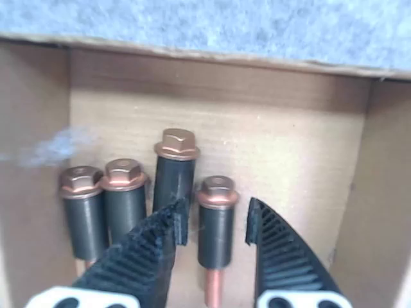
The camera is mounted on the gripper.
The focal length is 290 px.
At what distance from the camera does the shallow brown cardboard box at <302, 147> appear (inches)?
It's 5.6 in away.
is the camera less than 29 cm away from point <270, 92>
yes
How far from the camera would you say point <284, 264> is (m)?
Around 0.089 m.
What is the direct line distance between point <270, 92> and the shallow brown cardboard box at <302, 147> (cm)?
~3.2 cm
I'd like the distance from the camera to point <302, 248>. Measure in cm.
Estimated at 9.7 cm.
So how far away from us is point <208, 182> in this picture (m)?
Roughly 0.134 m from the viewpoint.
